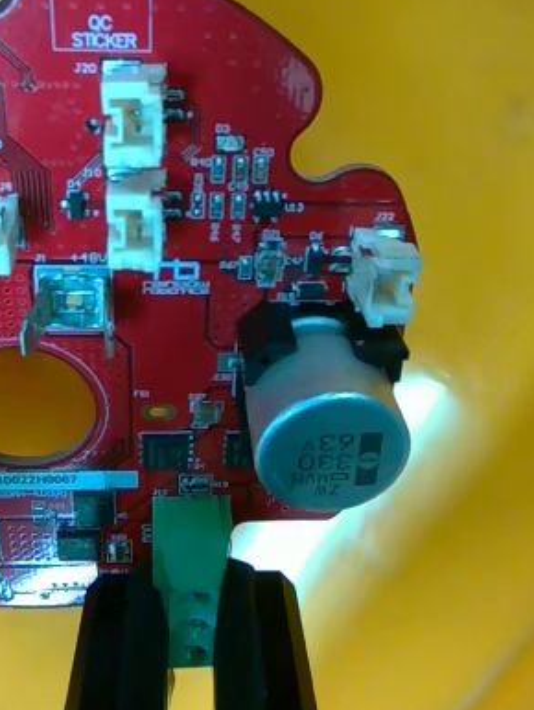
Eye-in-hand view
nearest to cam (the surface at column 39, row 111|the surface at column 415, row 120): The surface at column 39, row 111.
proximity winner the surface at column 420, row 576 vs the surface at column 50, row 113: The surface at column 50, row 113.
the round red circuit board at column 54, row 240 or the surface at column 30, row 613 farther away: The surface at column 30, row 613.
the surface at column 512, row 81 camera distance: 0.109 m.
the surface at column 39, row 164 camera range: 0.080 m.
real distance the surface at column 512, row 81 to the round red circuit board at column 54, row 240: 0.073 m.
Distance (the surface at column 39, row 164, the surface at column 50, row 113): 0.006 m.
